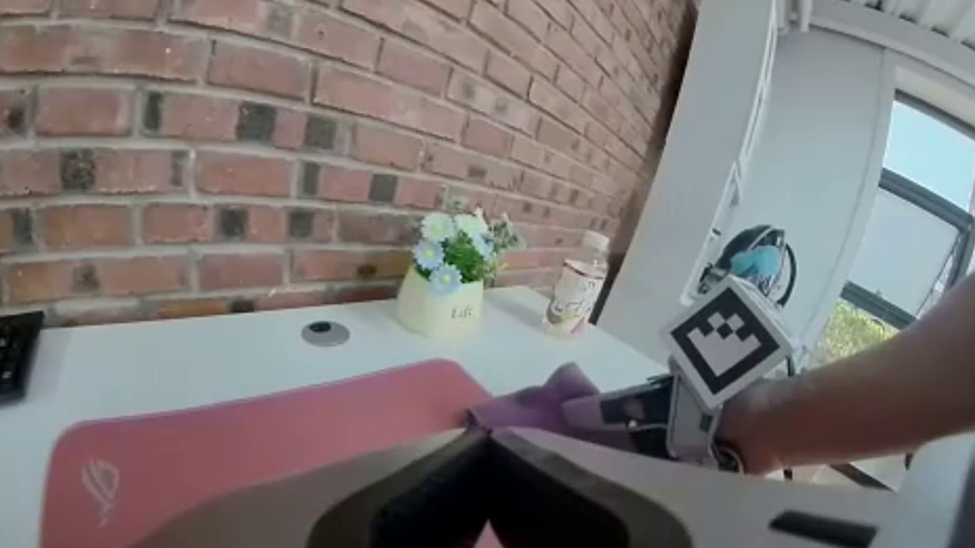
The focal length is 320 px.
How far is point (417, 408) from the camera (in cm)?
29.4
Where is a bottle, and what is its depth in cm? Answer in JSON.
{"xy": [581, 282], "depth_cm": 49.2}
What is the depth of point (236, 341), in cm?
29.4
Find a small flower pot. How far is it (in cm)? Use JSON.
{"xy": [436, 315], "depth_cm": 41.6}
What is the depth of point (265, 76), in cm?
27.0
